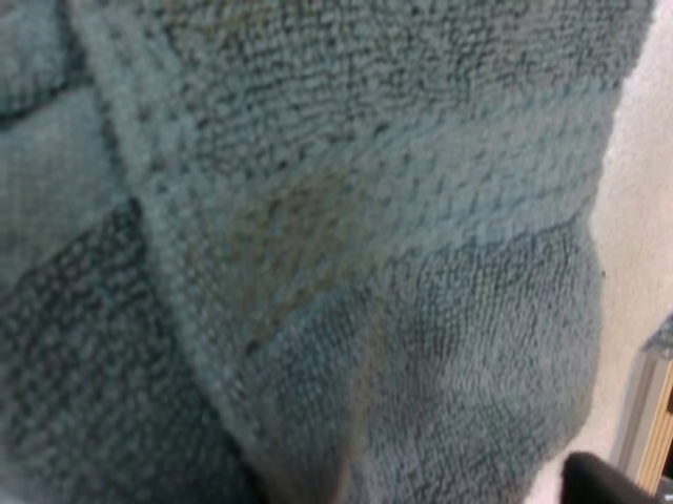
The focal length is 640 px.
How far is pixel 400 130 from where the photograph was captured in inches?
4.33

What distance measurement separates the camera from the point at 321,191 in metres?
0.102

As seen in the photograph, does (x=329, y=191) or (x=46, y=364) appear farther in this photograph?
(x=329, y=191)

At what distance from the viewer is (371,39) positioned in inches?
4.03

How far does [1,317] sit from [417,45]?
7.5cm

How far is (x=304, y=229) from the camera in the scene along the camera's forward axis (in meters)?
0.102

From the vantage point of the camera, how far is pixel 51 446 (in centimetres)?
8.2

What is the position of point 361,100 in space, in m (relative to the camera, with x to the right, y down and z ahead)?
(0.002, -0.026, 0.103)

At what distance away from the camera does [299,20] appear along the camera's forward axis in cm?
9.4

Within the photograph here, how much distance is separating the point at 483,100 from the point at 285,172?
45 mm

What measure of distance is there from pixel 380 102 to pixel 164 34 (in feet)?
0.122

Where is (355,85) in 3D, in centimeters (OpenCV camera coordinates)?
(0.1, -2.8, 10.2)

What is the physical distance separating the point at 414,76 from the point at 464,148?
0.018 meters

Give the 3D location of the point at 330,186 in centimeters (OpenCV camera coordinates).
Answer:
(-0.3, -1.3, 10.3)

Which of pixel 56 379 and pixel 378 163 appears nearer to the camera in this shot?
pixel 56 379

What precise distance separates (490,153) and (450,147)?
1.0cm

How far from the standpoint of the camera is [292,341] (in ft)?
0.344

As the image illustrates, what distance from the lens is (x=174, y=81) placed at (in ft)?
0.276

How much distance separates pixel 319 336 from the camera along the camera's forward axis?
0.107 meters

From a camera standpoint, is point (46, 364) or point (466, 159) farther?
point (466, 159)

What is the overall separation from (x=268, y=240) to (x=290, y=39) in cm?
3.0
